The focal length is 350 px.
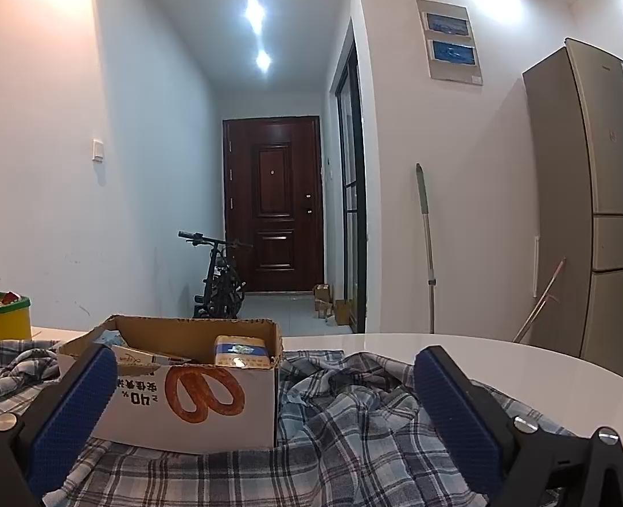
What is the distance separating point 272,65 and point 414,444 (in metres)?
3.548

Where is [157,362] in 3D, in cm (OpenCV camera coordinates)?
(-14.3, 10.4, 30.0)

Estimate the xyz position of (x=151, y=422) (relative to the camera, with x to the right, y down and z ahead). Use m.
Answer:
(-0.137, 0.152, 0.264)

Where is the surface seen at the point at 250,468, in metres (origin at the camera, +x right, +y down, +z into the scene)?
(-0.045, 0.182, 0.254)

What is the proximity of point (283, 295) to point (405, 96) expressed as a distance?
302.4 cm

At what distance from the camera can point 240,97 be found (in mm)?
4096

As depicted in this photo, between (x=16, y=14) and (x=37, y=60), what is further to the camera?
(x=37, y=60)

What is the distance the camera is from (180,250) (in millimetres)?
2504

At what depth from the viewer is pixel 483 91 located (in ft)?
5.224

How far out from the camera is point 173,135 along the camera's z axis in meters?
2.324

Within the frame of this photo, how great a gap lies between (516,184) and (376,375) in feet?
5.557

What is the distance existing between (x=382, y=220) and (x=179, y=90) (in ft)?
6.279

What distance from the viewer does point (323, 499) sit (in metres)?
0.204

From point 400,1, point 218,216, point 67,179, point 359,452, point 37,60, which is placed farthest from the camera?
point 218,216

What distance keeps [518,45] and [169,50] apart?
2.362 m

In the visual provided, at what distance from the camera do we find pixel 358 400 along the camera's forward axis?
1.055 feet

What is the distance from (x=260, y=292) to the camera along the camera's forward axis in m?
4.250

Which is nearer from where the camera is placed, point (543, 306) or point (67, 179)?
point (67, 179)

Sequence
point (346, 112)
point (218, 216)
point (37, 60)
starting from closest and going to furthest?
point (37, 60), point (346, 112), point (218, 216)

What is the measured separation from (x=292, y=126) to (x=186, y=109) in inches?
70.72

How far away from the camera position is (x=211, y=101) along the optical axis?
11.735ft

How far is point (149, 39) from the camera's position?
1.725 meters

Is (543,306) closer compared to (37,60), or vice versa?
(37,60)
